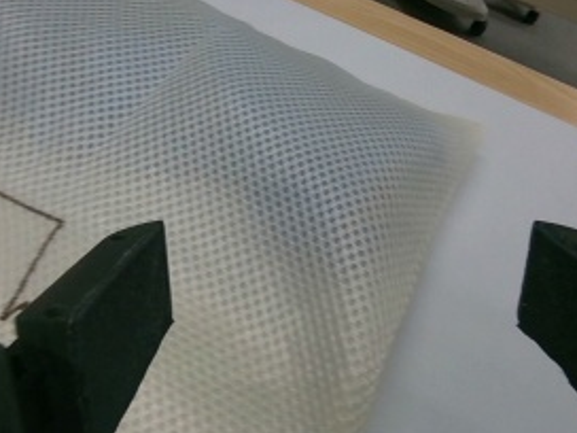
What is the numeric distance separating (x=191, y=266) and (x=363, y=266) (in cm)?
6.6

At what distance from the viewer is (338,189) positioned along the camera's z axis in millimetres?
187

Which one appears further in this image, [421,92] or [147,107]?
[421,92]

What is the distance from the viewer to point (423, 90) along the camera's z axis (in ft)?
0.96

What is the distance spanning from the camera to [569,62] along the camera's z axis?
1.19 m

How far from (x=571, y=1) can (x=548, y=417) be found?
85.1cm

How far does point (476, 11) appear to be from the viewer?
3.778 feet

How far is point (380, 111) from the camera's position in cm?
21.8

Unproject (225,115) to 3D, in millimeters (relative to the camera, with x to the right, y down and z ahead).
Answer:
(-26, -43, 198)

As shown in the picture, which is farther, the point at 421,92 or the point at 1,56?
the point at 421,92

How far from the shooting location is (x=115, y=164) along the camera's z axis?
19.1 cm

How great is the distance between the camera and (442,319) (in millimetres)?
189

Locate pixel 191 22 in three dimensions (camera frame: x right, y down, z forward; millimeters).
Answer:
(-47, -95, 226)

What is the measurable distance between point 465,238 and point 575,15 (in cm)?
80.1

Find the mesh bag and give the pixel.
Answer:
[208, 175]

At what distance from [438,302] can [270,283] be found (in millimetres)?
74

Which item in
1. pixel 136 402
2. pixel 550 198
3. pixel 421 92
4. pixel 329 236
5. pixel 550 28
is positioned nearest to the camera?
pixel 136 402

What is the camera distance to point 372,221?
7.31 inches
